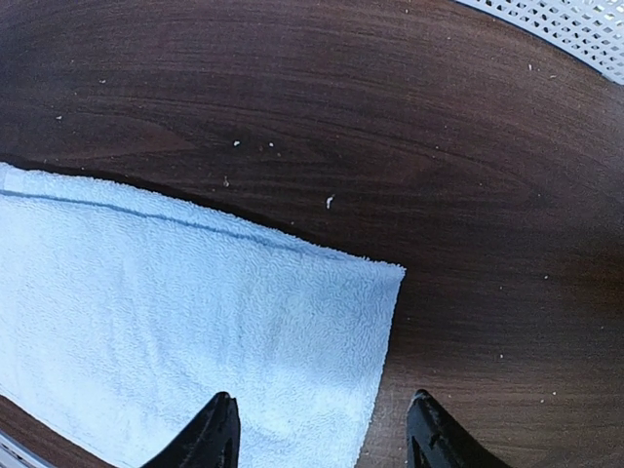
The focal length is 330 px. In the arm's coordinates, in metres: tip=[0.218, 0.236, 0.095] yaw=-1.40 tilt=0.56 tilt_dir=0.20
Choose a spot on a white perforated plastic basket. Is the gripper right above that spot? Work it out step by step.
White perforated plastic basket: at (570, 24)
Where the gripper would land: (324, 354)
Gap right in the image ≈ 0.194 m
Gap up in the image ≈ 0.216 m
Image right, in the arm's axes = (cos(yaw), sin(yaw)) = (cos(-1.40), sin(-1.40)) = (0.170, -0.985)
Image up, in the arm's axes = (-sin(yaw), cos(yaw)) = (0.985, 0.170)
Move = gap right × image right + gap up × image up = 0.194 × (0.170, -0.985) + 0.216 × (0.985, 0.170) = (0.246, -0.154) m
Goal = tip + move = (0.218, 0.236) + (0.246, -0.154) = (0.464, 0.082) m
Length of the move = √(0.246² + (-0.154)²) = 0.290 m
Lined up (within 0.02 m)? 0.290 ≥ 0.02, so no
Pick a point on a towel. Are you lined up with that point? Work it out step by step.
Towel: at (148, 302)
Where the gripper would land: (324, 354)
Gap right in the image ≈ -0.100 m
Gap up in the image ≈ 0.027 m
Image right, in the arm's axes = (cos(yaw), sin(yaw)) = (cos(-1.40), sin(-1.40)) = (0.170, -0.985)
Image up, in the arm's axes = (-sin(yaw), cos(yaw)) = (0.985, 0.170)
Move = gap right × image right + gap up × image up = -0.100 × (0.170, -0.985) + 0.027 × (0.985, 0.170) = (0.010, 0.103) m
Goal = tip + move = (0.218, 0.236) + (0.010, 0.103) = (0.228, 0.339) m
Length of the move = √(0.010² + 0.103²) = 0.103 m
Lined up (within 0.02 m)? 0.103 ≥ 0.02, so no
